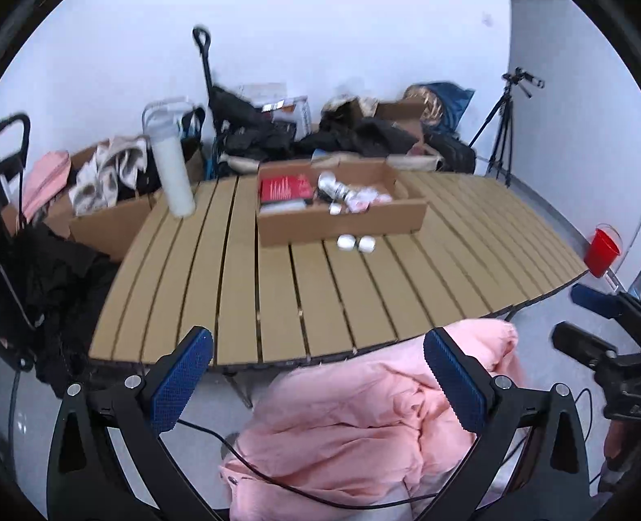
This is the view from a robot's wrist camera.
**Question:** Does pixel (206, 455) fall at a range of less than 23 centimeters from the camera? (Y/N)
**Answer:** N.

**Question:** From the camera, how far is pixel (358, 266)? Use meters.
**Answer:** 0.399

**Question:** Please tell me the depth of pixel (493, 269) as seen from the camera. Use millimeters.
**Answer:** 399

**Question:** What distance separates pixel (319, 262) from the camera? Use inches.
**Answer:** 15.9

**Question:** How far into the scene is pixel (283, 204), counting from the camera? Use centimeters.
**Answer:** 45.7

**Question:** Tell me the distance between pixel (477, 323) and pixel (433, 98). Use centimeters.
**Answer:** 110.7

